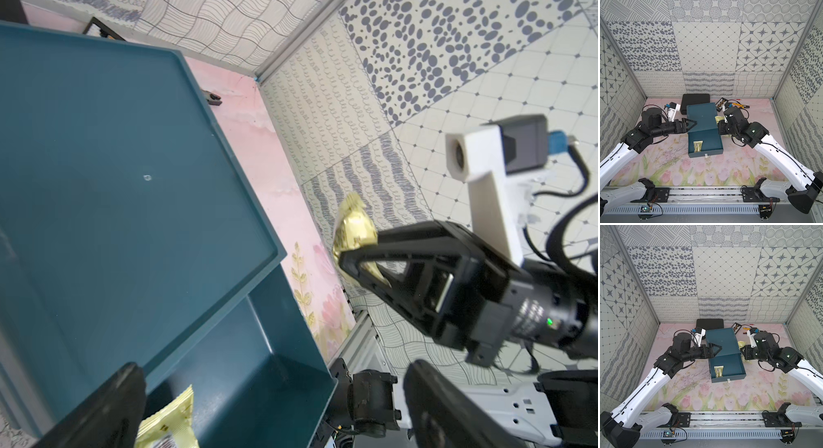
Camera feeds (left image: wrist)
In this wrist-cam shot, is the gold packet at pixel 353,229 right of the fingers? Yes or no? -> Yes
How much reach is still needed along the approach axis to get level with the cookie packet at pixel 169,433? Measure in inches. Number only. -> 1.7
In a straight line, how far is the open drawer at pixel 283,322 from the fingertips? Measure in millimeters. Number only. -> 193
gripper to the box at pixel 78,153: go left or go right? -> left
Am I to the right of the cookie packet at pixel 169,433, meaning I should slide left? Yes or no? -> Yes
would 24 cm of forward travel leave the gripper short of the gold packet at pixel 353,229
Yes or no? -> No
